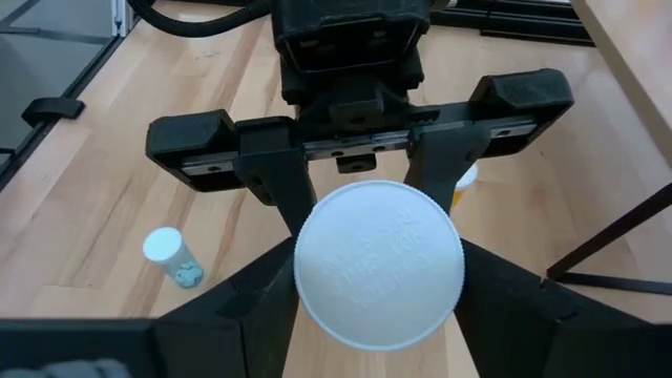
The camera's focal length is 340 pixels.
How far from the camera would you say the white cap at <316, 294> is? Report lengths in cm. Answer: About 9.0 cm.
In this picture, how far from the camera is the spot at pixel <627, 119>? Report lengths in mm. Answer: Roughly 429 mm.
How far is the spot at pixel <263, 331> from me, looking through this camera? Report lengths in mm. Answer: I'd say 69 mm.
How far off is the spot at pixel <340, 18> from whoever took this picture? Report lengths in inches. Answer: Its depth is about 4.3 in.
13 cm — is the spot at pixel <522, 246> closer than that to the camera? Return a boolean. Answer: False
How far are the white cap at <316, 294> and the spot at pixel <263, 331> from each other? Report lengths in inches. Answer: It's about 0.9 in.
